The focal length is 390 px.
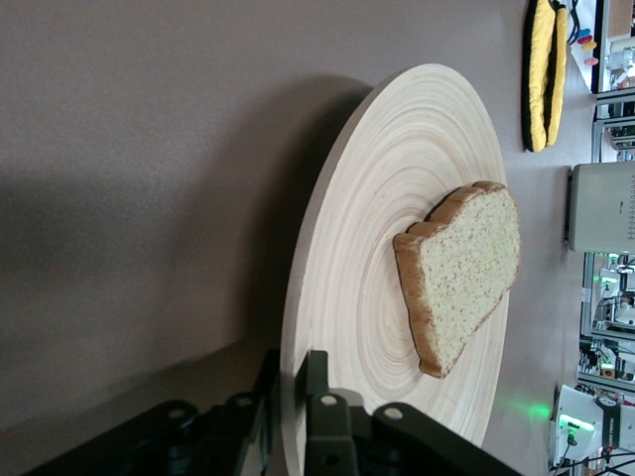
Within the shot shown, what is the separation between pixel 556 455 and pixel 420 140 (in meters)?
1.239

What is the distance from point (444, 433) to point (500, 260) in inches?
10.01

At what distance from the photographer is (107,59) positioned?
12.4 centimetres

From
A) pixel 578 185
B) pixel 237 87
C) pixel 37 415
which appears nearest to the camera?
pixel 37 415

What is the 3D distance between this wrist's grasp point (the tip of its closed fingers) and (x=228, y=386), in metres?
0.031

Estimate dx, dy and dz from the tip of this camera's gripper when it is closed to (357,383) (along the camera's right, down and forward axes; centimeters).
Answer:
(3.2, 1.9, 5.7)

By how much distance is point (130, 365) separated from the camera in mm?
135

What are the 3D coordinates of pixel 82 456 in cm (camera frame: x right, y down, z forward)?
(-5.9, 5.3, 9.4)

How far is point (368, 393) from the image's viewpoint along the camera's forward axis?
0.233 metres

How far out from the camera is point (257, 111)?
0.575 feet

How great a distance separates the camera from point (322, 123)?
212 mm

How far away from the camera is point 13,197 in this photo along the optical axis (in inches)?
4.22

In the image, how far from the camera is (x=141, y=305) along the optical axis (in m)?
0.137

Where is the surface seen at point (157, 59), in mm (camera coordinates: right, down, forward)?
(-59, -66, 137)

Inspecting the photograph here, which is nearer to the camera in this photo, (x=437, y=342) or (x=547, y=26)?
(x=437, y=342)

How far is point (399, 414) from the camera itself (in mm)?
109

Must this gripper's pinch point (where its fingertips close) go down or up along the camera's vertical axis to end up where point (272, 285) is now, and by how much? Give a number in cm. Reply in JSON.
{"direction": "up", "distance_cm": 4.1}

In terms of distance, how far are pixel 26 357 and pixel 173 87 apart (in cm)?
10.1

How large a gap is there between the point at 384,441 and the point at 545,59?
712mm

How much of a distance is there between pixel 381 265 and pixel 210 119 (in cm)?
13.5

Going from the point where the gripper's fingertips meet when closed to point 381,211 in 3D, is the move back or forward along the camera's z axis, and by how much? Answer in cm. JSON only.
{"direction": "forward", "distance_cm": 6.5}

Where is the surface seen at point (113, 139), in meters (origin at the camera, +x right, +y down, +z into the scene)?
(-0.069, -0.034, 0.127)

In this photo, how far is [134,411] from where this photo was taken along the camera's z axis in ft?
0.451

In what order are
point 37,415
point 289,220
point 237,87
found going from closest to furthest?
point 37,415, point 237,87, point 289,220

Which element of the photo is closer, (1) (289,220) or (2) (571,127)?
(1) (289,220)

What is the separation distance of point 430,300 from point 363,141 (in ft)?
0.432
